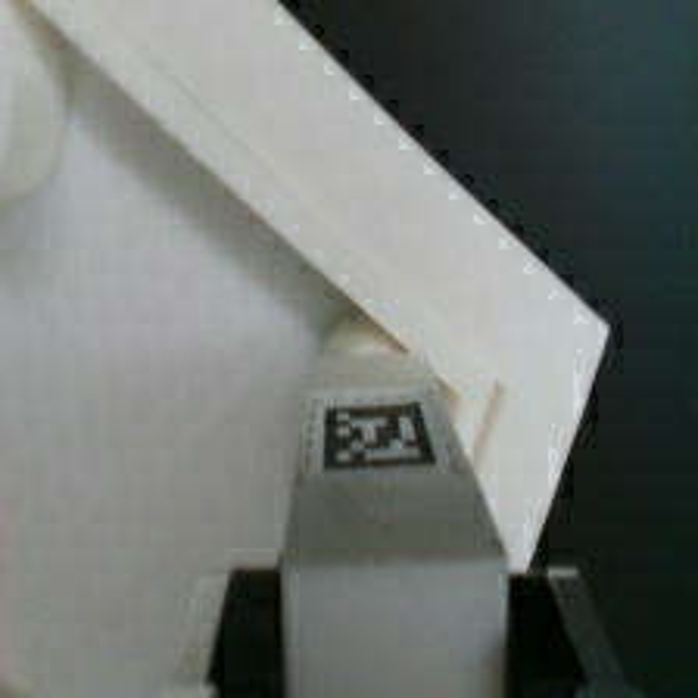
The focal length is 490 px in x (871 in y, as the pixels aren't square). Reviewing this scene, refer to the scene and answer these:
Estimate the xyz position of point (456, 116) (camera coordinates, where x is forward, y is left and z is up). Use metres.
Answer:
(0.145, -0.030, 0.038)

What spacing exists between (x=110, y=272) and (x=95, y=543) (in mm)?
51

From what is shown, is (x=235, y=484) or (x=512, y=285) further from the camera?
(x=235, y=484)

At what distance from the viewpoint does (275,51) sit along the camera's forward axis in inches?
4.49

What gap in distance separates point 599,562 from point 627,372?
0.037 meters

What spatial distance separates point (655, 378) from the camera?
6.15 inches

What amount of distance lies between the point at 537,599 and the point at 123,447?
129mm

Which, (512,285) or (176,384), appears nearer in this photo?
(512,285)

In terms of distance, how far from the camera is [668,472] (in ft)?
0.527

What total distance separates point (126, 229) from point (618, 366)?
6.02 inches

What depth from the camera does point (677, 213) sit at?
0.150 metres

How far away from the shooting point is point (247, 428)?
156 mm

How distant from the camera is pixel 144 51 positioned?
0.374 ft

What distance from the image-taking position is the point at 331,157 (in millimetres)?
117

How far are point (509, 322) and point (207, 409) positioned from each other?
9.2 centimetres

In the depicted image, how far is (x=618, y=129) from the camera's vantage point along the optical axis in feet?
0.480

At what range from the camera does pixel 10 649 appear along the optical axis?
165 mm

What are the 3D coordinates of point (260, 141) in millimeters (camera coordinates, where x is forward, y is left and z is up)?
(117, 22, 27)

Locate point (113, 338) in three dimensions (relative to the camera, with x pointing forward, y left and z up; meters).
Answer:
(0.151, 0.074, 0.001)

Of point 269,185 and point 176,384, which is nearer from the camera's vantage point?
point 269,185

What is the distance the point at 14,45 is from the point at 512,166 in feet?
0.432
